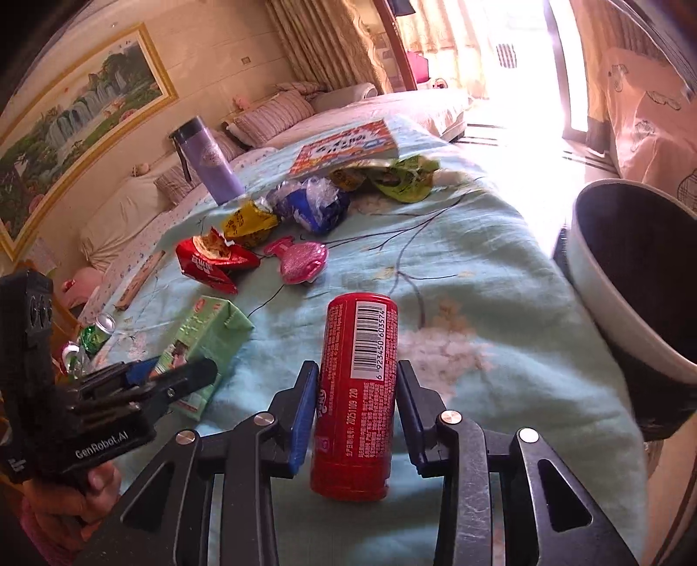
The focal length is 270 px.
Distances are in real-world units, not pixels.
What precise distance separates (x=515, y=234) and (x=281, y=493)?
21.9 cm

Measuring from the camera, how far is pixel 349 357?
10.2cm

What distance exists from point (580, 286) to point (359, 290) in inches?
6.07

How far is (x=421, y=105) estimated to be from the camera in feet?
3.847

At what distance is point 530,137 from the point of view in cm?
140.0

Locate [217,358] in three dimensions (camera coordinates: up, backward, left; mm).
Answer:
(-41, -161, 92)

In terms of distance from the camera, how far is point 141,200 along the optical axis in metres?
1.473

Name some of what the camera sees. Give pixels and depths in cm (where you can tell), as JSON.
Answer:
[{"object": "carton", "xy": [205, 344], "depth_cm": 15.4}, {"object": "red can", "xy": [355, 392], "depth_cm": 9.7}, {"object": "white bin", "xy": [610, 314]}]

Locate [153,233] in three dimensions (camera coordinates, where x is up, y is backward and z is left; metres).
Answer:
(0.415, -1.318, 1.275)

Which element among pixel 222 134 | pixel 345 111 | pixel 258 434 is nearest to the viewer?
pixel 258 434

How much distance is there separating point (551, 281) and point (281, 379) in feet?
0.584

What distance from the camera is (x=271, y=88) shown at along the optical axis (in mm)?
2042

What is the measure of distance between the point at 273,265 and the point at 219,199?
1.021ft

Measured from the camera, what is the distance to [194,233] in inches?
17.05

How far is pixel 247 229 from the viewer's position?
0.921ft

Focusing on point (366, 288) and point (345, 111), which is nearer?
point (366, 288)

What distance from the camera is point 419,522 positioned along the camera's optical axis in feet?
0.277

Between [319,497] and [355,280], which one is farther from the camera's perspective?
[355,280]
